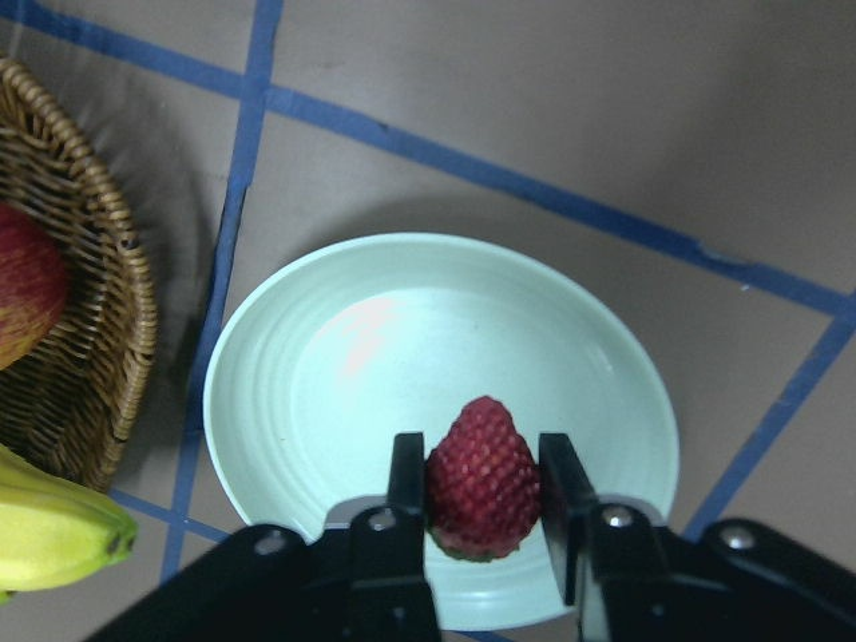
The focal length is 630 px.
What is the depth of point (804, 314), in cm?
23.9
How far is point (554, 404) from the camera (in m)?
0.264
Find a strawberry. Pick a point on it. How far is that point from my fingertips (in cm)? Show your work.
Where the fingertips would meet: at (483, 471), depth ≈ 15.9 cm
Strawberry: at (483, 482), depth ≈ 14.7 cm
Ahead = object depth - fingertip depth = 14.7 - 15.9 = -1.2 cm
Right of the fingertips ≈ -0.1 cm
Down from the fingertips ≈ -0.1 cm
Total distance = sqrt(ahead^2 + right^2 + down^2) = sqrt((-1.2)^2 + (-0.1)^2 + (-0.1)^2) = 1.2 cm
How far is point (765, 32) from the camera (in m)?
0.203
